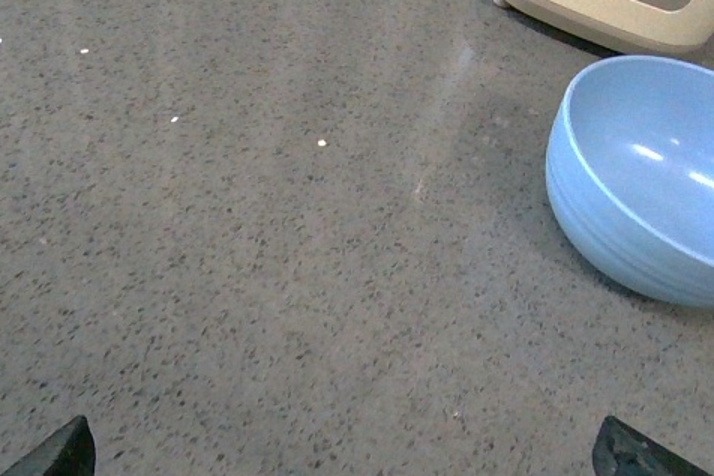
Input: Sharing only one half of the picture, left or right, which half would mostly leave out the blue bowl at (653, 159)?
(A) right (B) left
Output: B
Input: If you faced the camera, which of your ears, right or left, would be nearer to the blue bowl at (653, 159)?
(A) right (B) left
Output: B
